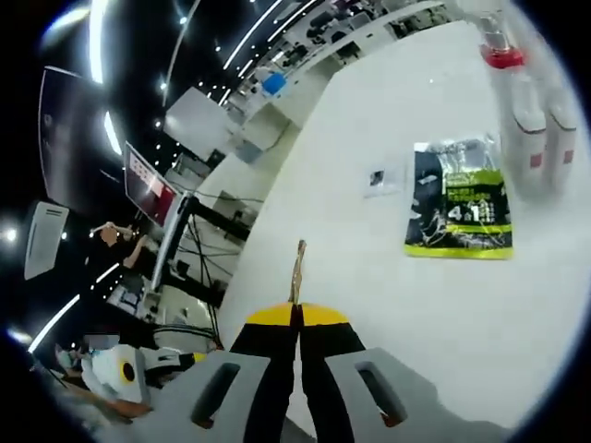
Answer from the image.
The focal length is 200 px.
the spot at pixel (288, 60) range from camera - 411 centimeters
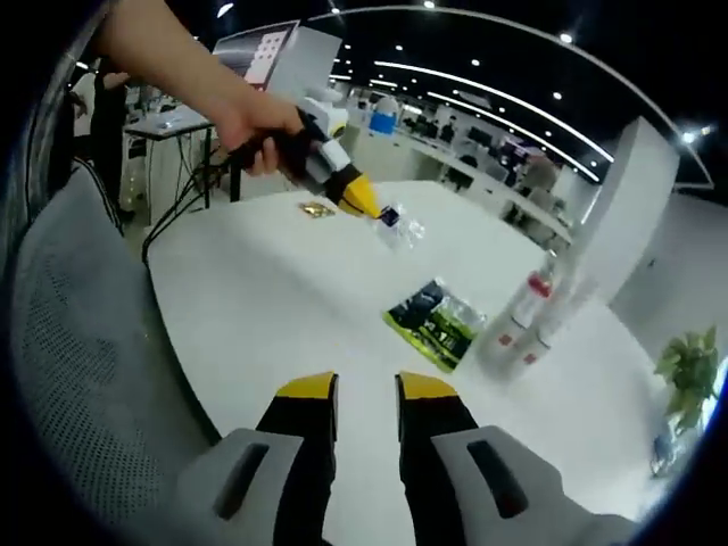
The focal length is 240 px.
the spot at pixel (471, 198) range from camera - 223 centimeters
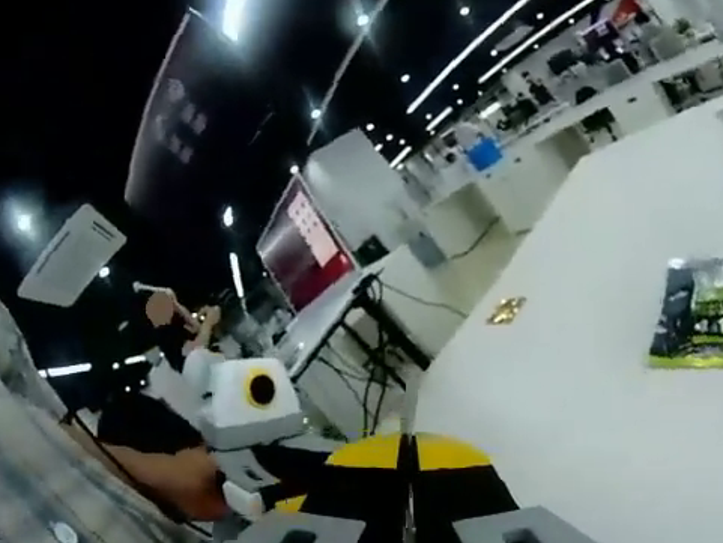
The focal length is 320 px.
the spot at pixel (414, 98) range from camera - 524 centimeters
